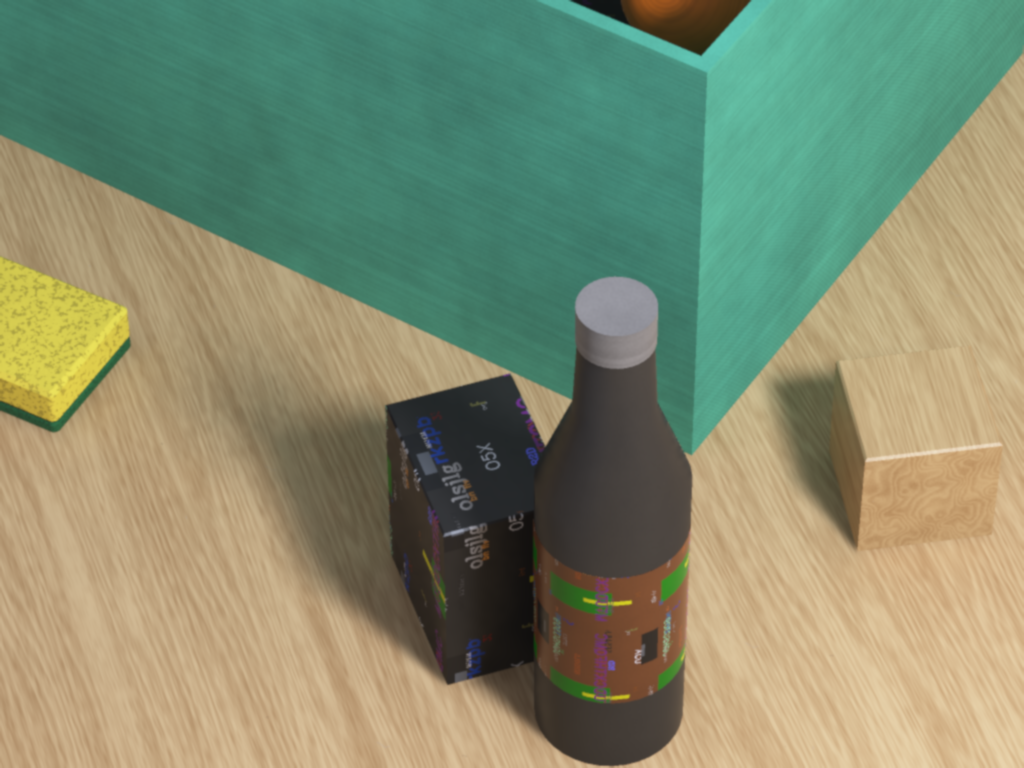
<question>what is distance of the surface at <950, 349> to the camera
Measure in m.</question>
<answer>1.71 m</answer>
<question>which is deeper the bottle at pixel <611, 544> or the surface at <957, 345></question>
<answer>The surface at <957, 345></answer>
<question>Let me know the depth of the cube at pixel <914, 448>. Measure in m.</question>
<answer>1.67 m</answer>
